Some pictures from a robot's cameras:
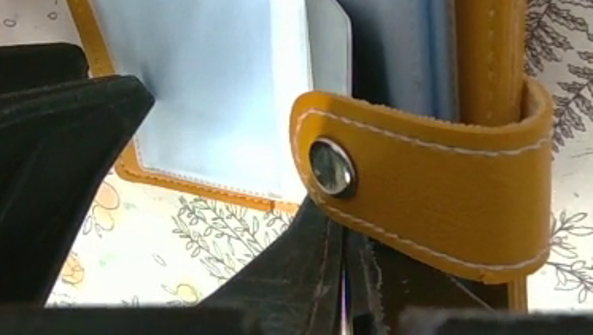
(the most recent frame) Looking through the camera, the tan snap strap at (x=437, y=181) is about 0.097 meters away.
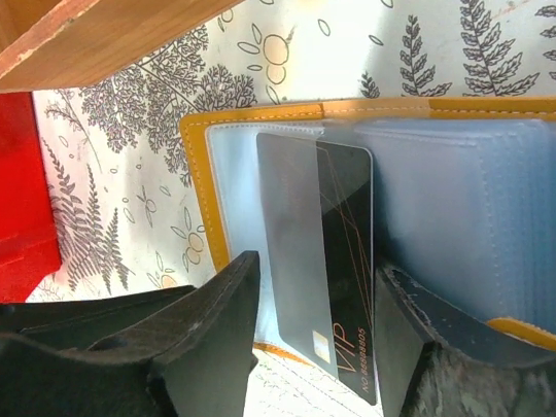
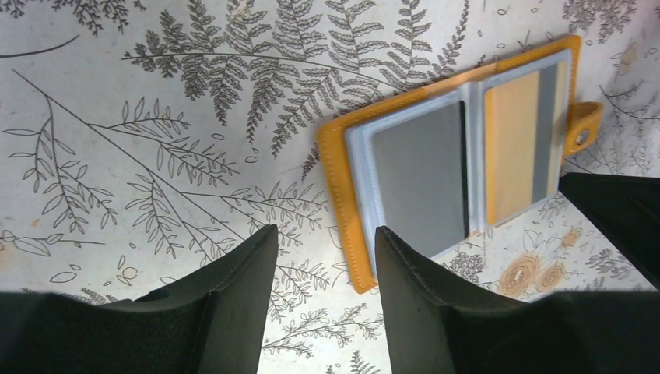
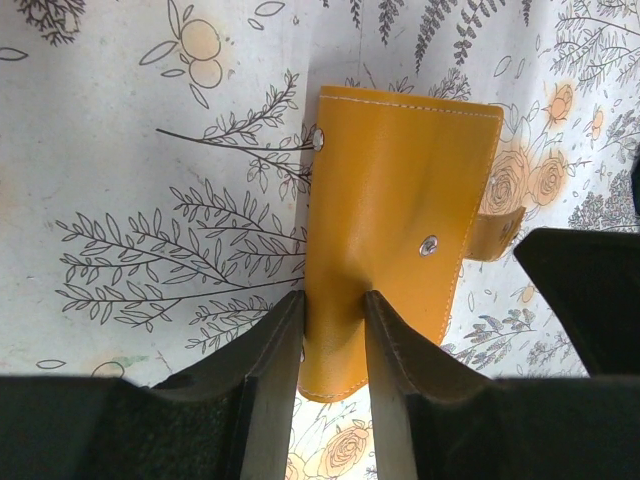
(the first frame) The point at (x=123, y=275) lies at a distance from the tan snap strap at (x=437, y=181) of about 0.176 meters.
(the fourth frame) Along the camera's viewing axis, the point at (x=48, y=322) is 0.110 meters out.
